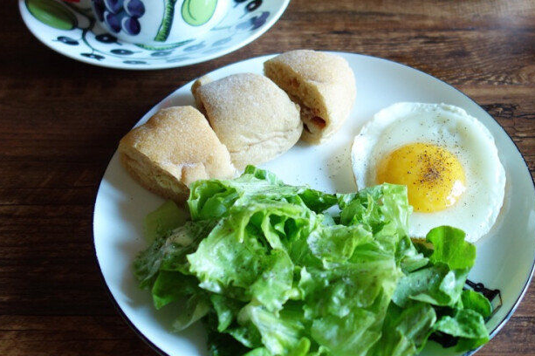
Prompt: From the camera, how far is the saucer?
Response: 65.9 centimeters

Prompt: From the camera, how far is the fried egg?
Response: 59.1 centimeters

Prompt: From the camera, how far is the spot at pixel (279,266)?
Response: 51.5 centimeters

Prompt: From the camera, how far is the spot at pixel (152,323)?
Response: 51.5 centimeters

Prompt: From the camera, how far is the spot at pixel (338,36)?
Response: 68.9 centimeters

Prompt: From the camera, how far is the spot at pixel (468,341)?
Response: 50.3 centimeters

Prompt: Tell me how far it is between the fried egg at (434,165) and the spot at pixel (279,266).
Response: 11.8 centimeters

Prompt: The spot at pixel (468,341) to the saucer at (231,34), how far?
Response: 25.1 centimeters

